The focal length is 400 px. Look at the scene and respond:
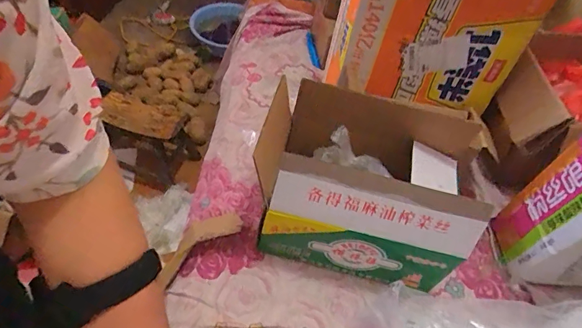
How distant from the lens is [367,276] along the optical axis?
29.34 inches

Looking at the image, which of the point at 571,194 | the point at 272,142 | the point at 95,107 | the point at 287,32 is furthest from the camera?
the point at 287,32

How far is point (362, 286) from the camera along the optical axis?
0.740m

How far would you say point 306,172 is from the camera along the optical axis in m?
0.603

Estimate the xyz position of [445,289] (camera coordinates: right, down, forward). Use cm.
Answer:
(29.8, 24.1, 77.7)

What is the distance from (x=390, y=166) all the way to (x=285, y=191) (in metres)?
0.264

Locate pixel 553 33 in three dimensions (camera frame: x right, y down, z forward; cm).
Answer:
(61.2, -30.5, 94.0)

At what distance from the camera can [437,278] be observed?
2.305 ft

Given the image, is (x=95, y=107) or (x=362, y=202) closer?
(x=95, y=107)

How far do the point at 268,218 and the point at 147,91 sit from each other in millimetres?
1233

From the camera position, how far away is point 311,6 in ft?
3.691

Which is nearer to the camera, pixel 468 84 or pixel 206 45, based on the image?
pixel 468 84

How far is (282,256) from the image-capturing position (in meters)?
0.748

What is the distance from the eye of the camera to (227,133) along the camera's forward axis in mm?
916

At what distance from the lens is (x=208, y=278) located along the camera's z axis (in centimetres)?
72.3

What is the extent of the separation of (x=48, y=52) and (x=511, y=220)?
83.4cm

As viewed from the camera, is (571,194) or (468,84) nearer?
(571,194)

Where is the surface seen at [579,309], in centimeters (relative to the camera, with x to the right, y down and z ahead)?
(47.5, 23.8, 66.2)

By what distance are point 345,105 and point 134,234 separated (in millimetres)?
480

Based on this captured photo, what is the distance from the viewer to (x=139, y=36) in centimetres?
194.6

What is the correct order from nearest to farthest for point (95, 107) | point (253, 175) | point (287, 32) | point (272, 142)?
point (95, 107), point (272, 142), point (253, 175), point (287, 32)

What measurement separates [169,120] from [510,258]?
1000 millimetres

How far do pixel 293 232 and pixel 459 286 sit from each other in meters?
0.360
